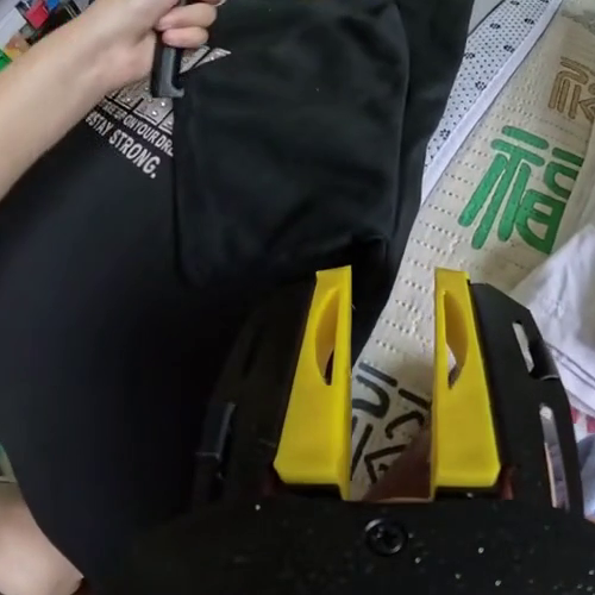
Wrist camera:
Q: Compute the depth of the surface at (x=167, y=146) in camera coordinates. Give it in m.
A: 0.282
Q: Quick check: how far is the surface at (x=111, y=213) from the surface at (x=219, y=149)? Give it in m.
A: 0.122
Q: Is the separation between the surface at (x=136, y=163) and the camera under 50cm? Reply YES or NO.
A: YES
